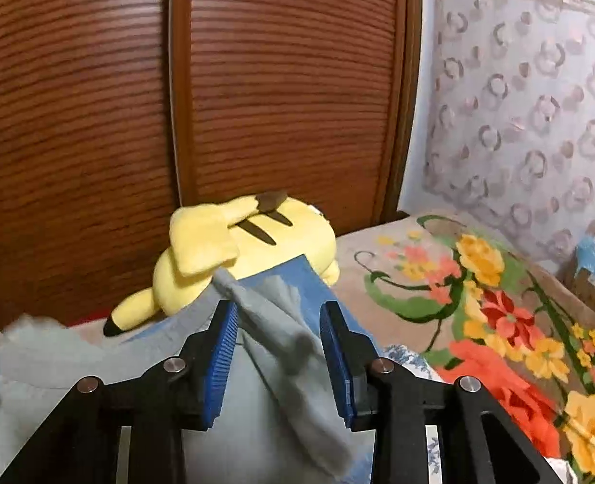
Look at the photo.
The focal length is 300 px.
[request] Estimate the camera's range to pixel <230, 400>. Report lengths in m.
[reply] I'd estimate 0.129 m.
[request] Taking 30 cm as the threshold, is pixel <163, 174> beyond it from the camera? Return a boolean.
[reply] true
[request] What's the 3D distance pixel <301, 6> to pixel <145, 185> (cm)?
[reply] About 54.8 cm apart.
